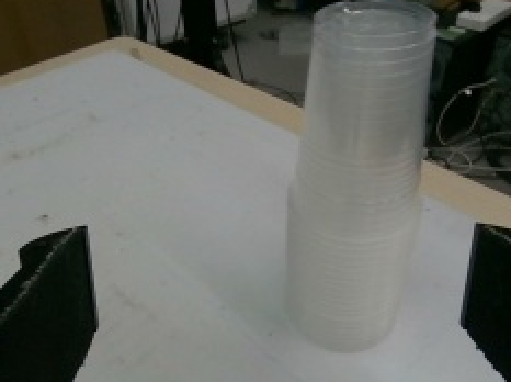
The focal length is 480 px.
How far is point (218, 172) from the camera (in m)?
0.443
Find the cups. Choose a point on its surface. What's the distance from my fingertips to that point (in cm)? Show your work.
Where the fingertips would meet: pixel (265, 257), depth ≈ 11.2 cm
Cups: pixel (360, 187), depth ≈ 21.7 cm
Forward = object depth - fingertip depth = 21.7 - 11.2 = 10.5 cm
Right of the fingertips ≈ 5.2 cm
Down from the fingertips ≈ -2.6 cm
Straight-line distance = √(forward² + right² + down²) = √(10.5² + 5.2² + (-2.6)²) = 12.0 cm
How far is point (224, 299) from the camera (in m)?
0.326
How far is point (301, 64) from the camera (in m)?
2.199
